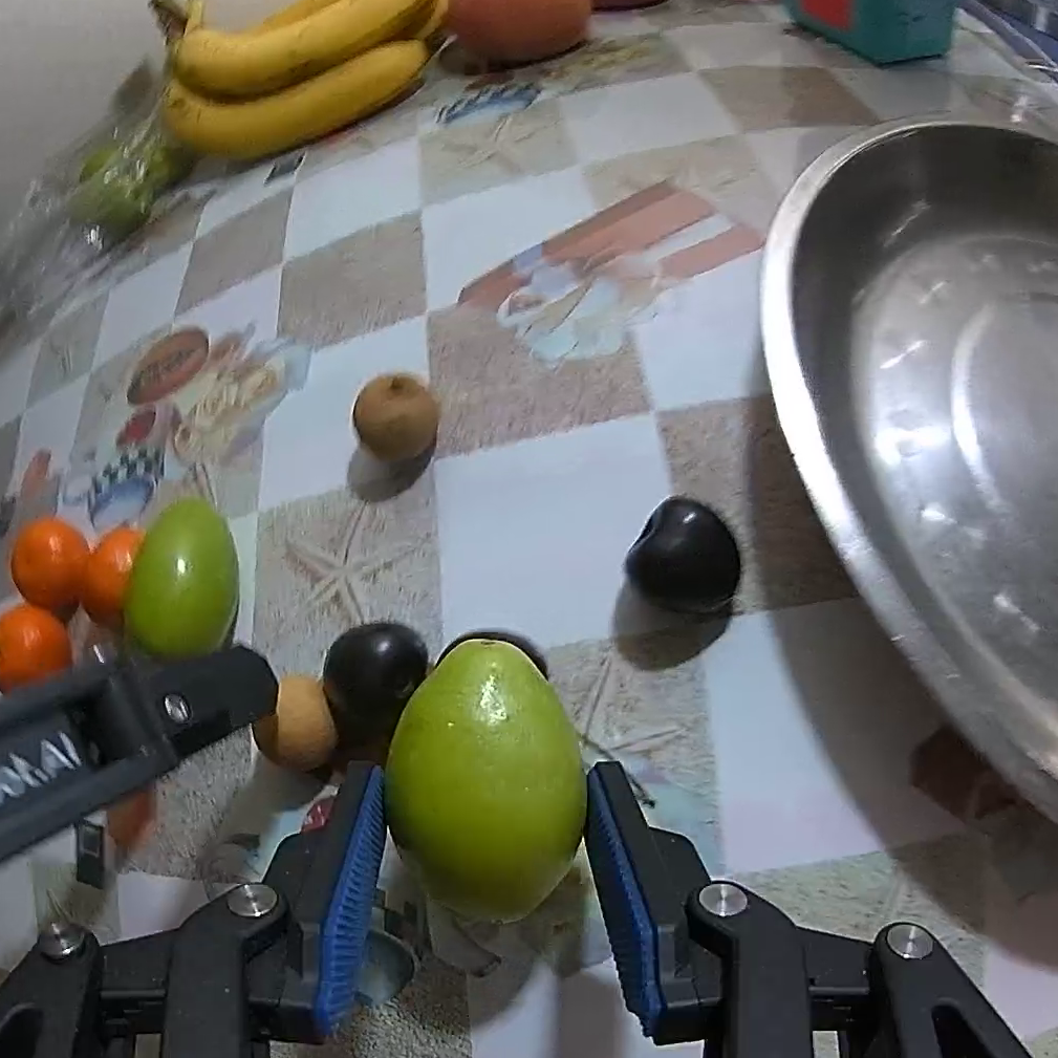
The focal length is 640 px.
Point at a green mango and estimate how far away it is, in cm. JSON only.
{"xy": [483, 776], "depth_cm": 10.1}
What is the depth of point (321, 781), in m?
0.173
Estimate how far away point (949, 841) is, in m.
0.114
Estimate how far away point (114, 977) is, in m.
0.063
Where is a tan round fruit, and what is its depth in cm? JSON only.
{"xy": [396, 412], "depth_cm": 17.1}
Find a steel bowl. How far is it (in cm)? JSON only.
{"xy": [955, 388], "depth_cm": 13.7}
